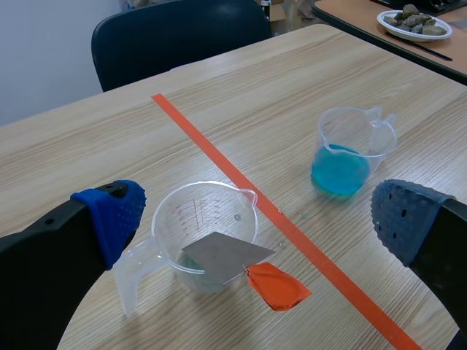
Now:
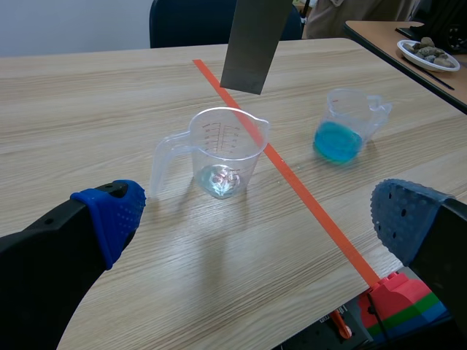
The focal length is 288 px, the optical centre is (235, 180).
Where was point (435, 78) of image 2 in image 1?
[427, 50]
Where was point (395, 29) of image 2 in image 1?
[370, 0]
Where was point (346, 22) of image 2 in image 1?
[315, 4]
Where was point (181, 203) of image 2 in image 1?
[166, 310]
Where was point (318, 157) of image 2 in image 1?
[320, 194]
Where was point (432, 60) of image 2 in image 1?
[420, 31]
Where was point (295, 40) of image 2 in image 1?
[263, 40]
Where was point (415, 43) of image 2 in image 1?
[397, 13]
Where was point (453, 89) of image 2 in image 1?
[450, 59]
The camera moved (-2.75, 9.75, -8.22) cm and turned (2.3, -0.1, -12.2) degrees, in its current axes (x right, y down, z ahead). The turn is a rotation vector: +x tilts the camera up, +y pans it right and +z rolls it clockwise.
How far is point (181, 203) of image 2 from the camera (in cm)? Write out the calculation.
Same point in image 1: (166, 310)
Lens distortion: small
Without the rotation = (166, 310) rotated by (-2.3, 0.1, 12.2) degrees = (138, 306)
Shift in y = 306 − 203 = 103 px
Pixels from centre = 306 − 180 = 126 px
Depth = (focal length × move down − pixels from centre × move ahead) / shift = (288 × 9.75 − 126 × (-8.22)) / 103 = (2808 − (-1035.72)) / 103 = 3843.72 / 103 = 37.3 cm
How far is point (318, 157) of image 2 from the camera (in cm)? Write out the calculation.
Same point in image 1: (320, 194)
Lens distortion: small
Without the rotation = (320, 194) rotated by (-2.3, 0.1, 12.2) degrees = (315, 223)
Shift in y = 223 − 157 = 66 px
Pixels from centre = 223 − 180 = 43 px
Depth = (focal length × move down − pixels from centre × move ahead) / shift = (288 × 9.75 − 43 × (-8.22)) / 66 = (2808 − (-353.46)) / 66 = 3161.46 / 66 = 47.9 cm
